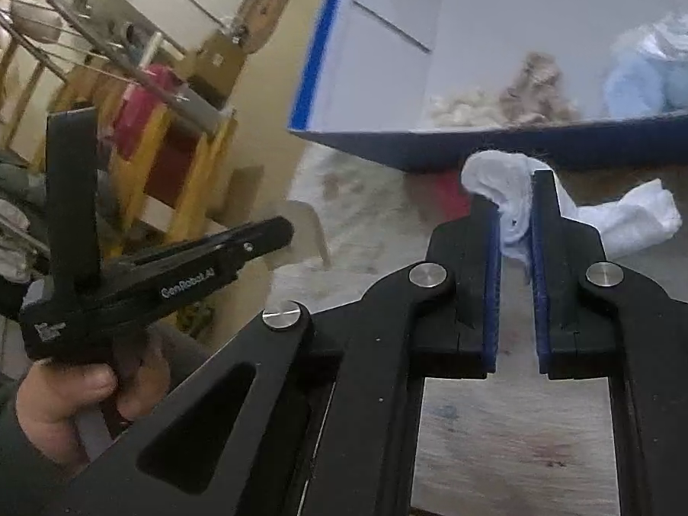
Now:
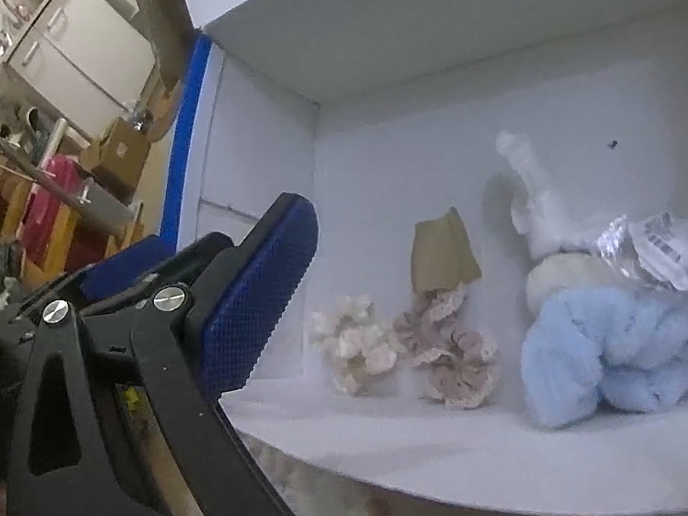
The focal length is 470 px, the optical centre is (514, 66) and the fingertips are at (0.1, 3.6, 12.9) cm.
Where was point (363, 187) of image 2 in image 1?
[482, 8]
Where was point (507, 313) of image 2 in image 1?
[591, 80]
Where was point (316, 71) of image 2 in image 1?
out of view
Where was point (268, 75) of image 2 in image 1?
out of view
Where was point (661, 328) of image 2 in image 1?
out of view
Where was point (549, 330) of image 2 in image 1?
[626, 64]
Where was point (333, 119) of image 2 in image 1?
out of view
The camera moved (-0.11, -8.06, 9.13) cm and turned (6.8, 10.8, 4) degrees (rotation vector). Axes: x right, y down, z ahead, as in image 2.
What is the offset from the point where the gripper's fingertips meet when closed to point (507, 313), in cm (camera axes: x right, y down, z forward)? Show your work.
Same point in image 1: (591, 80)
Lens distortion: too large to triangulate
Estimated depth: about 22.5 cm
Right of the camera: about -0.4 cm
Down from the camera: about 13.1 cm
From the fingertips = (right, down, depth) - fingertips = (-0.4, 13.1, 22.5) - (0.1, 3.6, 12.9) = (-0.5, 9.5, 9.6) cm
If I closed now, would that point be between the fingertips? no
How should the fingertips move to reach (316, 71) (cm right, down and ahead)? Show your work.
Same point in image 1: out of view, so can't triangulate
Estimated depth: about 31.2 cm
Right of the camera: about -14.0 cm
Down from the camera: about 0.3 cm
From the fingertips = (right, down, depth) - fingertips = (-14.0, 0.3, 31.2) - (0.1, 3.6, 12.9) = (-14.1, -3.3, 18.3) cm
If I closed now, would that point be between the fingertips? no
